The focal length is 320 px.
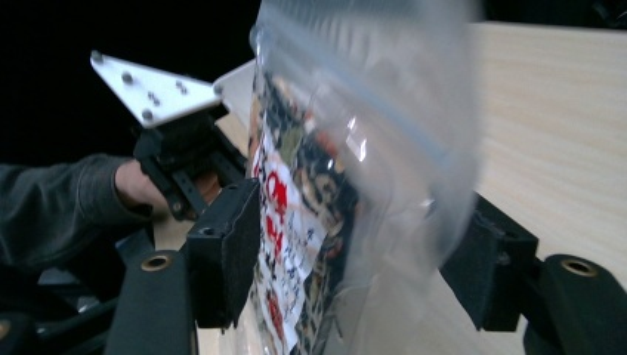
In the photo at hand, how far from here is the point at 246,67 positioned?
491 millimetres

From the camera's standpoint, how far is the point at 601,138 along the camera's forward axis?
0.908ft

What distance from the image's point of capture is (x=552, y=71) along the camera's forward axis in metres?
0.369

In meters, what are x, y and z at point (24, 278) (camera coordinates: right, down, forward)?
(-0.364, 0.128, 0.403)

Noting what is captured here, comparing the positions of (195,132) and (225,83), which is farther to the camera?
(225,83)

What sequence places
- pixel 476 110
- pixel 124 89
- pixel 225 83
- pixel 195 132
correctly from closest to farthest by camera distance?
pixel 124 89
pixel 195 132
pixel 476 110
pixel 225 83

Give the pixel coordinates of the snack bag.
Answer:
(333,184)

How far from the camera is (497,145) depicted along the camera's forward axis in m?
0.313

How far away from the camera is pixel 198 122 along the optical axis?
0.265m

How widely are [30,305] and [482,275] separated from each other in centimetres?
52.9

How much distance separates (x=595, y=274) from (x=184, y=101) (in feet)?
0.810

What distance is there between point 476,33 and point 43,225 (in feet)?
2.163

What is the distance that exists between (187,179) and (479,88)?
35.3 cm

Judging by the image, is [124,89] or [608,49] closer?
[124,89]

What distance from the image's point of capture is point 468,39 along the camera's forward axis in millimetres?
499

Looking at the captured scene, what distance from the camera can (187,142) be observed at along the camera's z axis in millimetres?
275

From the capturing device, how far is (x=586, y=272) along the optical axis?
6.3 cm

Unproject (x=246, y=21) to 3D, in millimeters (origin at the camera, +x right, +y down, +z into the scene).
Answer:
(-215, -502, 1032)

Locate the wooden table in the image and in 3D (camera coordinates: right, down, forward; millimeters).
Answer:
[546, 126], at (226, -49, 309)
